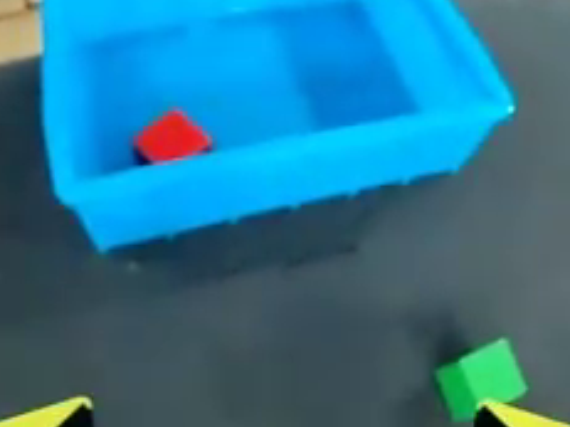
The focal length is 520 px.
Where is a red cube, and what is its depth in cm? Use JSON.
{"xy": [176, 136], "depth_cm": 26.1}
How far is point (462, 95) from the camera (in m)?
0.28
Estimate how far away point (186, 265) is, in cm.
26.4
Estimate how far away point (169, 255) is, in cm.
26.5
